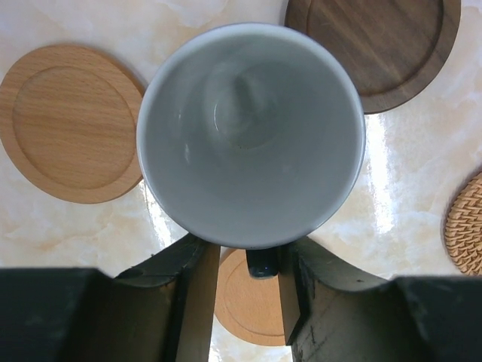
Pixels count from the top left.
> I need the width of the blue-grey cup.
6.7 cm
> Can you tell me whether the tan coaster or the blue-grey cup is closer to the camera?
the blue-grey cup
